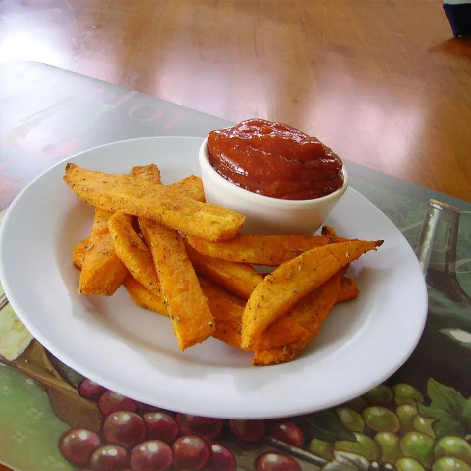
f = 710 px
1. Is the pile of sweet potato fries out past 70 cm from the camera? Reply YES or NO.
NO
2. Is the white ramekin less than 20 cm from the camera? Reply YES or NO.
NO
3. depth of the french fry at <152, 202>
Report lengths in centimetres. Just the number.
34.8
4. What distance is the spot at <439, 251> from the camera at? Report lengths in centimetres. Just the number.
43.6
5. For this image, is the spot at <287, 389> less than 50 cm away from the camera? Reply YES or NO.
YES
